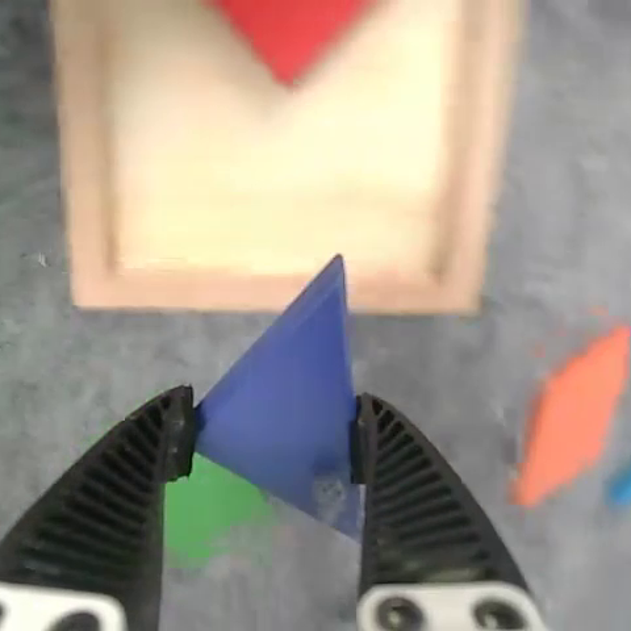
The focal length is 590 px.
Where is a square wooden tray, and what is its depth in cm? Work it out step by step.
Position in the image: (217, 183)
Endpoints: (62, 156), (500, 156)
Size in pixels = 500 - 62 = 438 px
True size: about 12.5 cm
Distance from the camera = focal length * true size / size in pixels = 590 * 12.5 / 438 = 16.8 cm
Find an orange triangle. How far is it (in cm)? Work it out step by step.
Position in the image: (577, 401)
Endpoints: (545, 496), (600, 338)
Size in pixels = sqrt((600 - 545)^2 + (496 - 338)^2) = 167 px
True size: about 6.6 cm
Distance from the camera = focal length * true size / size in pixels = 590 * 6.6 / 167 = 23.3 cm
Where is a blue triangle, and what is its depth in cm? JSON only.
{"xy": [276, 417], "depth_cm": 12.2}
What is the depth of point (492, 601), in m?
0.08
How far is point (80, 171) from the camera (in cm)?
16.0
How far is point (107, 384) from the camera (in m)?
0.18
